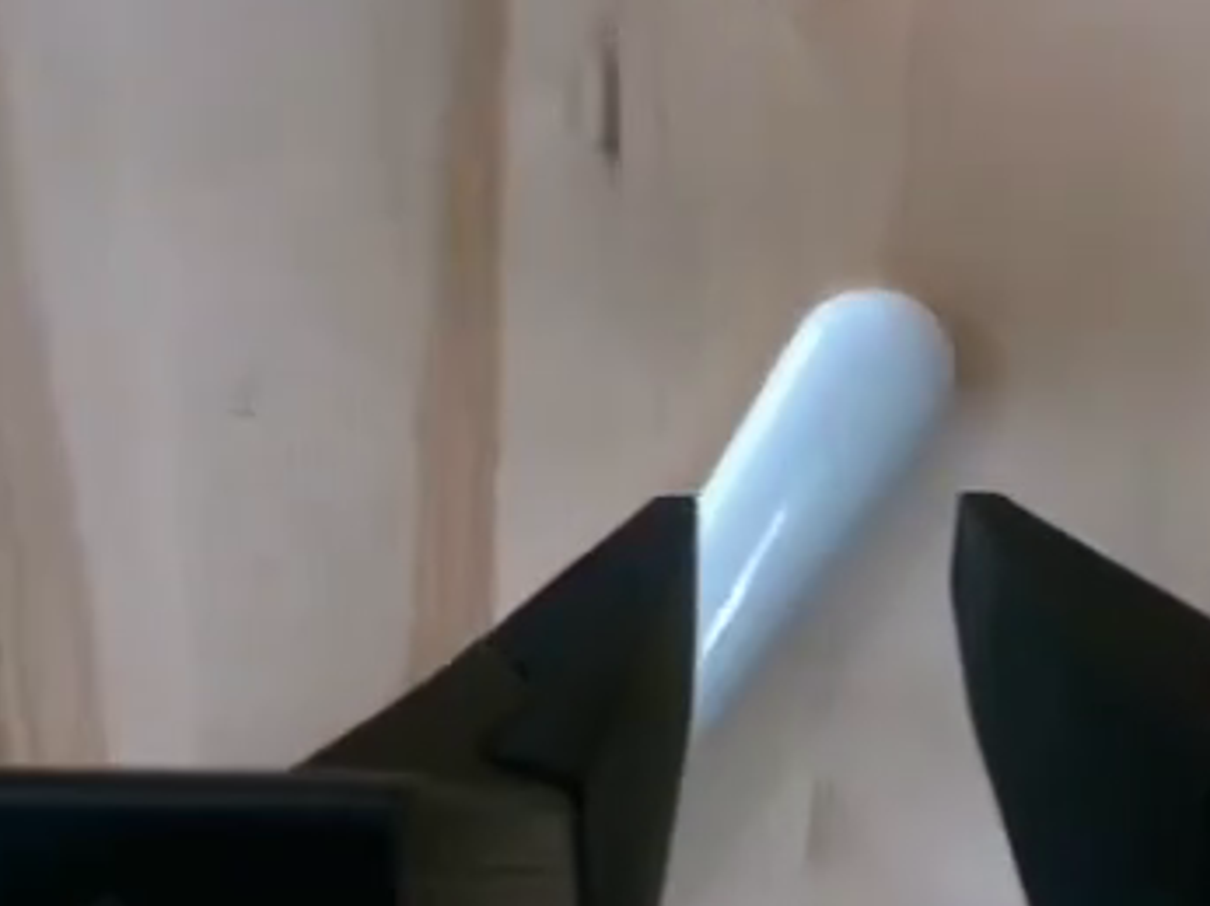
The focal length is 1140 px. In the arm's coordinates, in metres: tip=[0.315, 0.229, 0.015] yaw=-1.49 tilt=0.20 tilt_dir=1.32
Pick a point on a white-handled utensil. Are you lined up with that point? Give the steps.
White-handled utensil: at (802, 463)
Going straight down, the gripper lands at: (854, 503)
Offset right in the image ≈ -0.006 m
Offset up in the image ≈ 0.004 m
Image right, in the arm's axes = (cos(yaw), sin(yaw)) = (cos(-1.49), sin(-1.49)) = (0.081, -0.997)
Image up, in the arm's axes = (-sin(yaw), cos(yaw)) = (0.997, 0.081)
Move = offset right · image right + offset up · image up = -0.006 · (0.081, -0.997) + 0.004 · (0.997, 0.081) = (0.004, 0.006) m
Goal = tip + move = (0.315, 0.229) + (0.004, 0.006) = (0.319, 0.235) m
Distance to move = √(0.004² + 0.006²) = 0.007 m
Lined up (within 0.02 m)? 0.007 < 0.02, so yes
